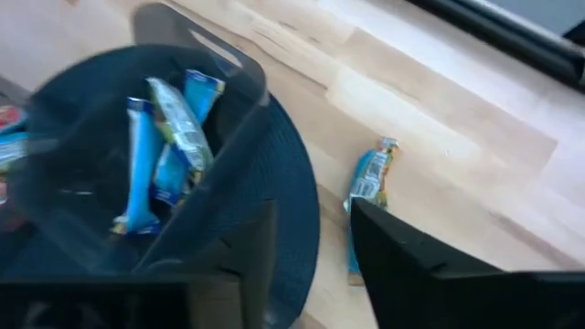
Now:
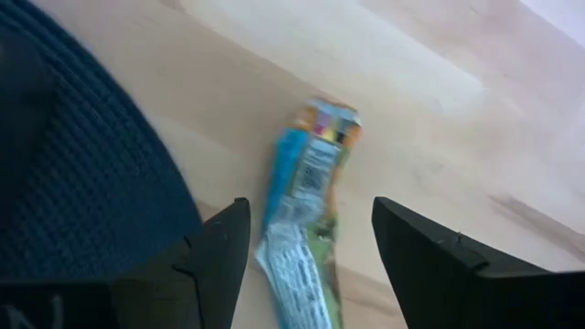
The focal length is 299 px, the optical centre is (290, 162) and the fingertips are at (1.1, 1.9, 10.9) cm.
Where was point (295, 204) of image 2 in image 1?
[365, 182]
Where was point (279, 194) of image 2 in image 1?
[358, 177]
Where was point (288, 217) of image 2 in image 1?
[361, 189]
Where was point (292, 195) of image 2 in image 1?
[364, 177]
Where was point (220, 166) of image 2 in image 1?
[331, 167]
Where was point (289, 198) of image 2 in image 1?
[363, 179]
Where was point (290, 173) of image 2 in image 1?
[365, 166]
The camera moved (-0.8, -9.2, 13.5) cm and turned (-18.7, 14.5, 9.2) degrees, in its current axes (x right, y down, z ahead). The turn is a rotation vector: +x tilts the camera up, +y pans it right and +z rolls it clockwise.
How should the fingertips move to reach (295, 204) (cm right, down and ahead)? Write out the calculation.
Same point in image 1: (365, 182)
Lens distortion: small
Corrected for the turn = (365, 182) rotated by (18.7, -14.5, -9.2) degrees = (283, 77)
Shift in y = 77 - 204 = -127 px
Pixels from centre = 77 - 162 = -85 px
Depth = (focal length * move down - pixels from centre * move ahead) / shift = (299 * (-9.2) - (-85) * 13.5) / (-127) = (-2750.8 - (-1147.5)) / (-127) = -1603.3 / (-127) = 12.6 cm
Right of the camera = (x - centre x) * depth / focal length = (295 - 290) * 12.6 / 299 = 0.2 cm
Down from the camera = (y - centre y) * depth / focal length = (204 - 162) * 12.6 / 299 = 1.8 cm
From the fingertips = (right, down, depth) - fingertips = (0.2, 1.8, 12.6) - (1.1, 1.9, 10.9) = (-0.9, -0.1, 1.7) cm
Between the fingers? no
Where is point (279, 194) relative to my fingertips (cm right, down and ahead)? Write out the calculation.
Same point in image 1: (358, 177)
Lens distortion: small
Corrected for the turn = (358, 177) rotated by (18.7, -14.5, -9.2) degrees = (276, 73)
Shift in y = 73 - 194 = -121 px
Pixels from centre = 73 - 162 = -89 px
Depth = (focal length * move down - pixels from centre * move ahead) / shift = (299 * (-9.2) - (-89) * 13.5) / (-121) = (-2750.8 - (-1201.5)) / (-121) = -1549.3 / (-121) = 12.8 cm
Right of the camera = (x - centre x) * depth / focal length = (279 - 290) * 12.8 / 299 = -0.5 cm
Down from the camera = (y - centre y) * depth / focal length = (194 - 162) * 12.8 / 299 = 1.4 cm
From the fingertips = (right, down, depth) - fingertips = (-0.5, 1.4, 12.8) - (1.1, 1.9, 10.9) = (-1.6, -0.5, 1.9) cm
Between the fingers? no
